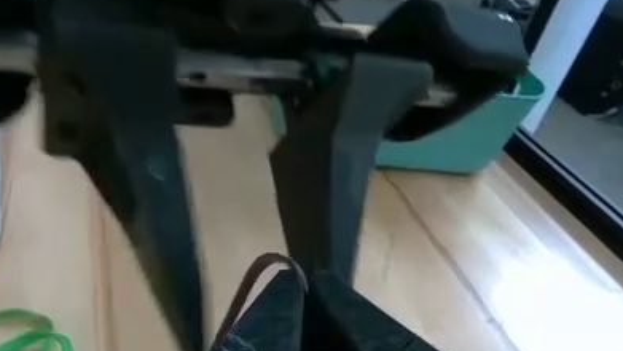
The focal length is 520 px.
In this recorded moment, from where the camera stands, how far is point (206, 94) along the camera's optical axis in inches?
6.27

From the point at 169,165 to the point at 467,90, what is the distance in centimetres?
11.1

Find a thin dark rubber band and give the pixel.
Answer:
(270, 270)

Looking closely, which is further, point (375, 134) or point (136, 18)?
point (375, 134)

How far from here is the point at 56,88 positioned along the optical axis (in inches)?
4.65

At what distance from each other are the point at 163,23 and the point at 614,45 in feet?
10.047

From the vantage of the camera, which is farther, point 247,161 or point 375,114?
point 247,161

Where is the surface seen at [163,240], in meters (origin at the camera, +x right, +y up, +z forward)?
(-0.034, -0.015, 0.115)

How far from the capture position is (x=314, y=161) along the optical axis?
15.0cm

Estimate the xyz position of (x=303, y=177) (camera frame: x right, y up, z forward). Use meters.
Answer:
(-0.003, -0.001, 0.155)

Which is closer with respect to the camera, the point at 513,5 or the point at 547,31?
the point at 547,31

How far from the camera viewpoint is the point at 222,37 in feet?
0.475

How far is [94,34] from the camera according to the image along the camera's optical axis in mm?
109

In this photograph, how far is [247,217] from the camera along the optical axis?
0.332 meters

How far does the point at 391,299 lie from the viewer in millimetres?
300

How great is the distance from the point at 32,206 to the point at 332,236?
23.4cm

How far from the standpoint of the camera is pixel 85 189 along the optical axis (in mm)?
319

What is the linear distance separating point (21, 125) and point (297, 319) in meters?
0.354

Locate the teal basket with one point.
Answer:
[456,133]
